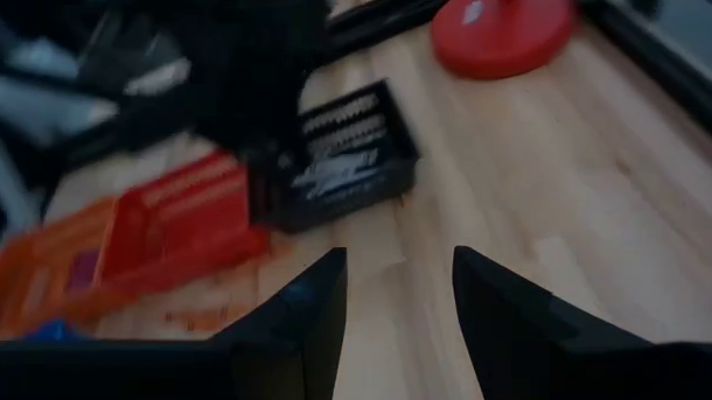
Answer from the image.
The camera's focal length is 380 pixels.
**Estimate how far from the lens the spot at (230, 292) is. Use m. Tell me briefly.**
The camera is 0.354 metres from the spot at (230, 292).

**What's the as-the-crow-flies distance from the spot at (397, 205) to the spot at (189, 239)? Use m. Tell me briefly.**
Looks like 0.225 metres.

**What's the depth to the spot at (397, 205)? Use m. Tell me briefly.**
That's 0.342 metres.

